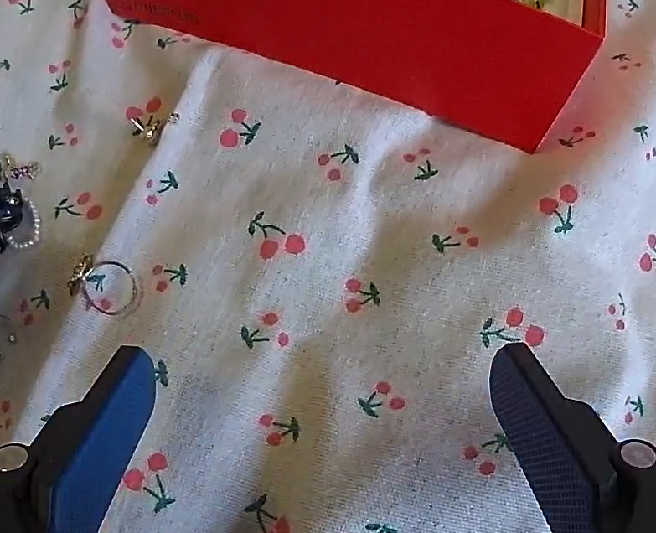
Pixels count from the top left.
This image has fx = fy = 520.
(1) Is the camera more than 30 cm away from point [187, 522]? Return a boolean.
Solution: False
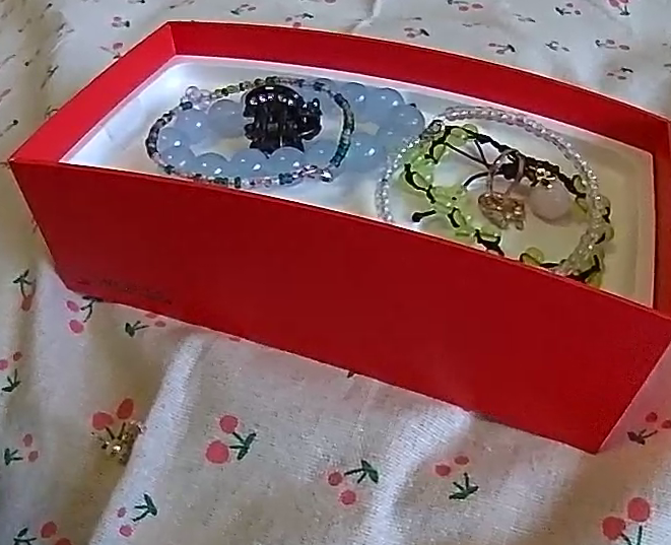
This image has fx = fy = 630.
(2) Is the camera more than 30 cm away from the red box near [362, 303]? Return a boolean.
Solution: False
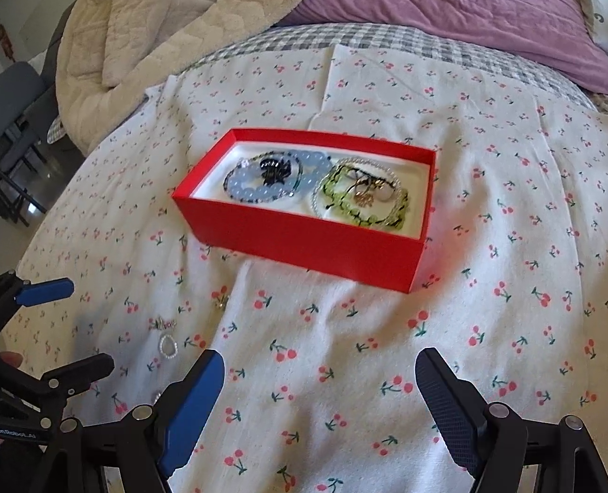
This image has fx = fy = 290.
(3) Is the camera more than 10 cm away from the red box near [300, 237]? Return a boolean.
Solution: True
